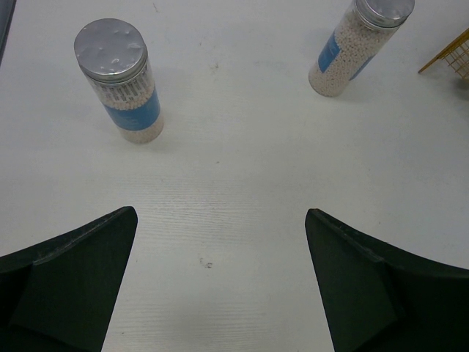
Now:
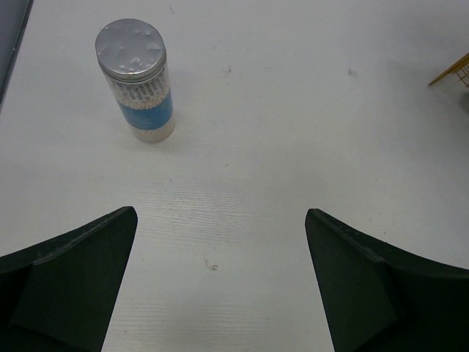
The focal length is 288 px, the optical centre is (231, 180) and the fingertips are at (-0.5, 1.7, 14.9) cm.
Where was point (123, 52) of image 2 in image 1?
[102, 53]
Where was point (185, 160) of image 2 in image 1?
[176, 159]
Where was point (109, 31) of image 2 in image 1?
[88, 31]
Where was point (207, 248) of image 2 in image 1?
[200, 247]
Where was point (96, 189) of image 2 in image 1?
[87, 192]
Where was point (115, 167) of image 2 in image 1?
[105, 169]
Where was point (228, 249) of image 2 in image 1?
[222, 246]
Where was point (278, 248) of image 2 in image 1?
[274, 244]
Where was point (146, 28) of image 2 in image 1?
[126, 27]
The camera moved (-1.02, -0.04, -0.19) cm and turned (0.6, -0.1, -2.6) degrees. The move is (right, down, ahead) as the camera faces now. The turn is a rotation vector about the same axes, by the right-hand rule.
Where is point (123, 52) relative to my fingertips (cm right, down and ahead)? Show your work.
Match in image 1: (102, 53)
Lens distortion: small
Corrected for the turn = (102, 53) rotated by (-0.6, 0.1, 2.6) degrees = (109, 51)
Parallax in x = 109 − 123 = -14 px
Pixels from centre = 109 − 231 = -122 px
Depth = (focal length × move right − pixels from centre × move ahead) ÷ parallax = (288 × (-1.02) − (-122) × (-0.19)) ÷ (-14) = (-293.76 − 23.18) ÷ (-14) = -316.94 ÷ (-14) = 22.6 cm
Right of the camera ≈ -8.6 cm
Down from the camera ≈ -10.2 cm
From the fingertips = (right, down, depth) − fingertips = (-8.6, -10.2, 22.6) − (-0.5, 1.7, 14.9) = (-8.1, -11.9, 7.7) cm
If I closed now, would that point be between the fingertips? no
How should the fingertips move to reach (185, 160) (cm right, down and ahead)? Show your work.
Match in image 1: (176, 159)
Lens distortion: small
Corrected for the turn = (176, 159) rotated by (-0.6, 0.1, 2.6) degrees = (178, 160)
Parallax in x = 178 − 185 = -7 px, too small to triangulate
Depth ≈ 37.2 cm
Right of the camera = (x − centre x) × depth ÷ focal length = (185 − 231) × 37.2 ÷ 288 = -5.9 cm
Down from the camera = (y − centre y) × depth ÷ focal length = (160 − 180) × 37.2 ÷ 288 = -2.6 cm
From the fingertips = (right, down, depth) − fingertips = (-5.9, -2.6, 37.2) − (-0.5, 1.7, 14.9) = (-5.4, -4.3, 22.3) cm
If I closed now, would that point be between the fingertips? no
